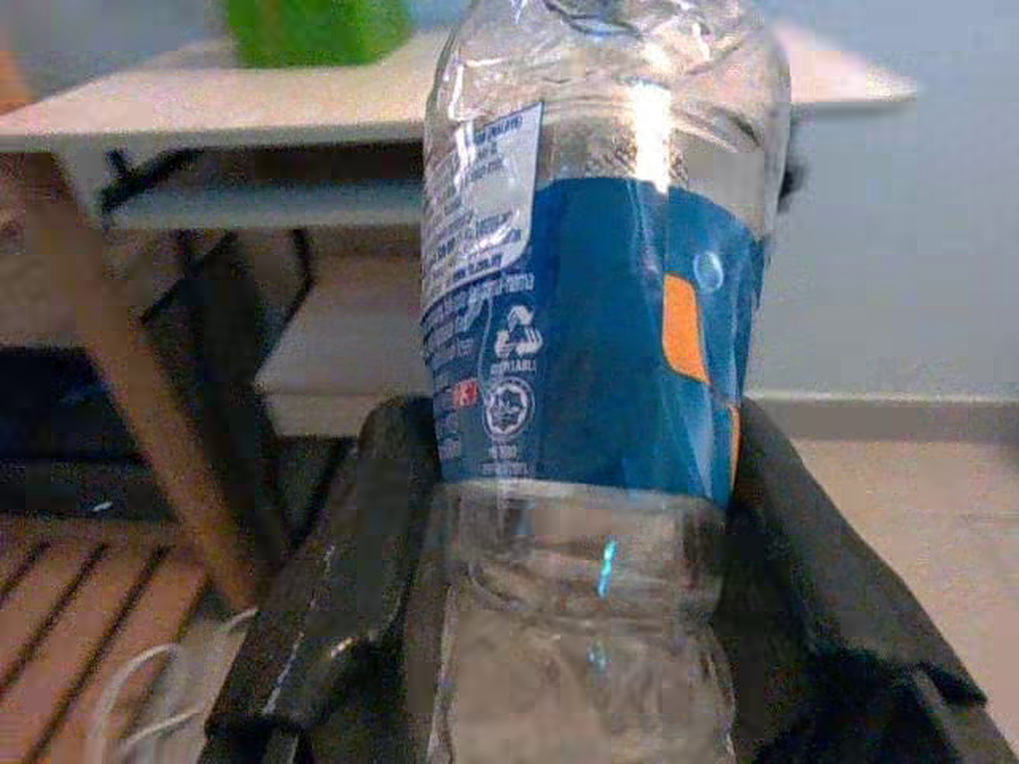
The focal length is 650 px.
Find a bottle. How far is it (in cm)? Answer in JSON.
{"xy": [607, 136], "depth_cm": 7.1}
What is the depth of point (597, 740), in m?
0.07
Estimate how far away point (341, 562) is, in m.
0.06
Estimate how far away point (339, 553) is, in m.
0.06
